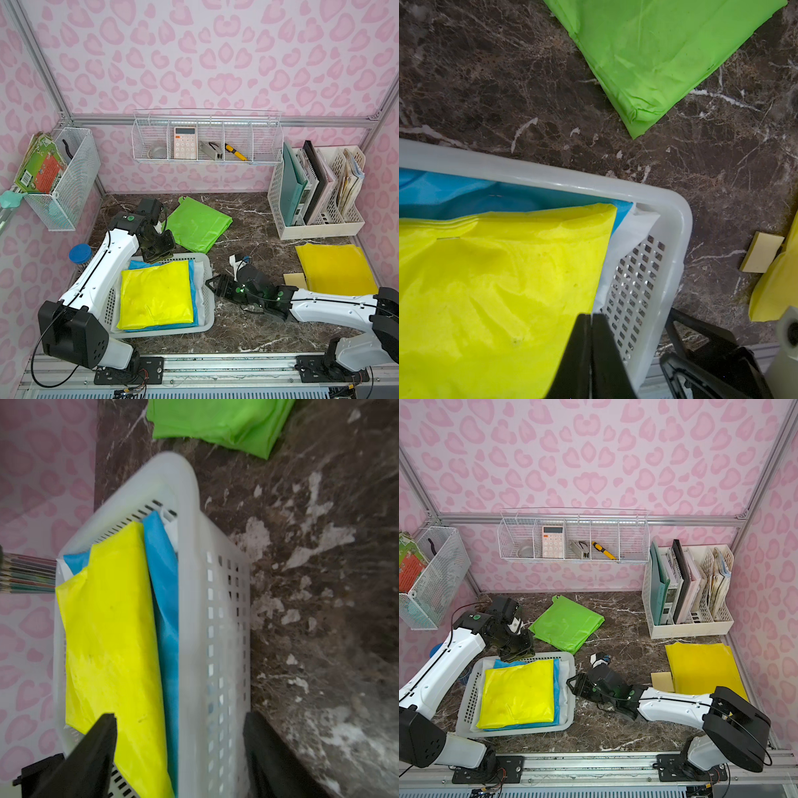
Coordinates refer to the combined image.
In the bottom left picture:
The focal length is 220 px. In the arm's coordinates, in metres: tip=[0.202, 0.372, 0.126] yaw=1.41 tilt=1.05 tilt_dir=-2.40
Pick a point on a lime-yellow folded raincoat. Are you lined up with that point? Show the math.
Lime-yellow folded raincoat: at (112, 624)
Going straight down, the gripper lands at: (306, 685)
Gap right in the image ≈ -0.099 m
Gap up in the image ≈ 0.040 m
Image right, in the arm's axes = (cos(yaw), sin(yaw)) = (cos(1.41), sin(1.41)) = (0.160, 0.987)
Image up, in the arm's axes = (-sin(yaw), cos(yaw)) = (-0.987, 0.160)
Move = gap right × image right + gap up × image up = -0.099 × (0.160, 0.987) + 0.040 × (-0.987, 0.160) = (-0.055, -0.091) m
Goal = tip + move = (0.202, 0.372) + (-0.055, -0.091) = (0.147, 0.281) m
Length of the move = √((-0.055)² + (-0.091)²) = 0.106 m
Lined up (within 0.02 m)? 0.106 ≥ 0.02, so no
